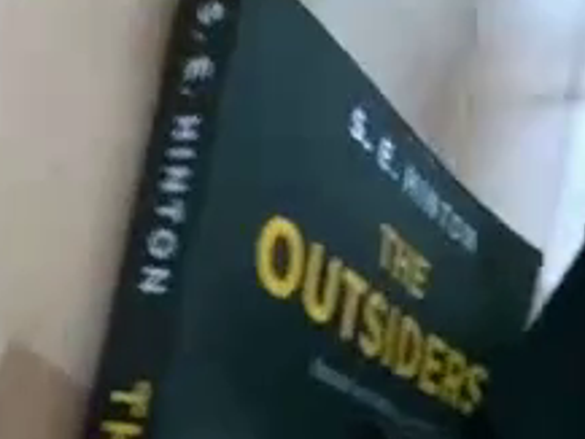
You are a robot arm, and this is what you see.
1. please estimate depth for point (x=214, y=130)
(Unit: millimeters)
124 mm.
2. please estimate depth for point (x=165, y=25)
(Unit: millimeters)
132 mm.
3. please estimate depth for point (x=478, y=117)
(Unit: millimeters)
242 mm.
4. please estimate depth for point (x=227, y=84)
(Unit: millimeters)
126 mm.
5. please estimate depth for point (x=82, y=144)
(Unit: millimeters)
117 mm.
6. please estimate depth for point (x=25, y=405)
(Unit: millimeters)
108 mm.
